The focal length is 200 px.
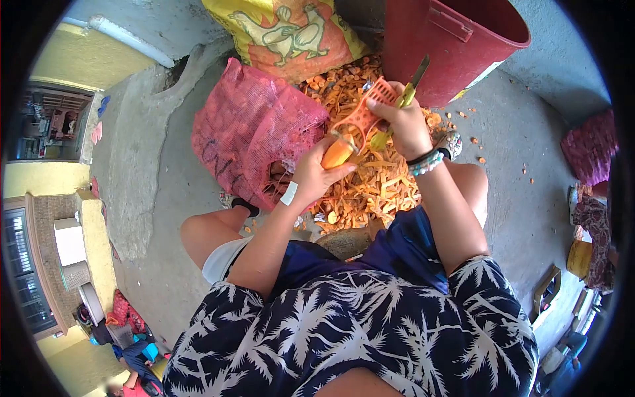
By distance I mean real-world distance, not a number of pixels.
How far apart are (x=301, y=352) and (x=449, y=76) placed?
691mm

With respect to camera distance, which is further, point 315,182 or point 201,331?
point 315,182

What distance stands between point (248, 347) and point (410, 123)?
31.3 centimetres

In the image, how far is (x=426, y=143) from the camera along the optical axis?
23.5 cm

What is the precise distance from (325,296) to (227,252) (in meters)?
0.25

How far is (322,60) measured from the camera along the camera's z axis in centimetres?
62.4

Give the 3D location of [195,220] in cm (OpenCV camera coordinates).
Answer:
(-28.9, 4.5, 43.2)

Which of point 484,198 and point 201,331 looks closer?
point 201,331

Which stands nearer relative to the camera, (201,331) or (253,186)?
(201,331)

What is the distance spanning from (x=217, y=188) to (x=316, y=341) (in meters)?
0.87

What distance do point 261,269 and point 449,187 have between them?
308mm

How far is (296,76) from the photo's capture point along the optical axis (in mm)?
681

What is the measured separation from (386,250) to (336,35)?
0.73 metres

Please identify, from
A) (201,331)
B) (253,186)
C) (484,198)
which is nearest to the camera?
(201,331)

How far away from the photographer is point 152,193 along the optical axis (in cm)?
100.6

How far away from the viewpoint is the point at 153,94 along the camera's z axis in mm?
974

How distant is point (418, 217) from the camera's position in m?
0.34

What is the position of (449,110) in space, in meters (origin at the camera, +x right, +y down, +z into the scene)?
(0.578, -0.392, 0.663)

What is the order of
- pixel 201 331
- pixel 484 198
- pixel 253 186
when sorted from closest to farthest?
pixel 201 331, pixel 484 198, pixel 253 186

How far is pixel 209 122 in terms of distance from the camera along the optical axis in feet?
2.24

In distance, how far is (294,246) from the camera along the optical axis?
47.2cm

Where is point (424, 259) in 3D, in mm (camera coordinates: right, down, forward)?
(187, 99, 302)

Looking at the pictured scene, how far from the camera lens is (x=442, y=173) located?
0.792 feet
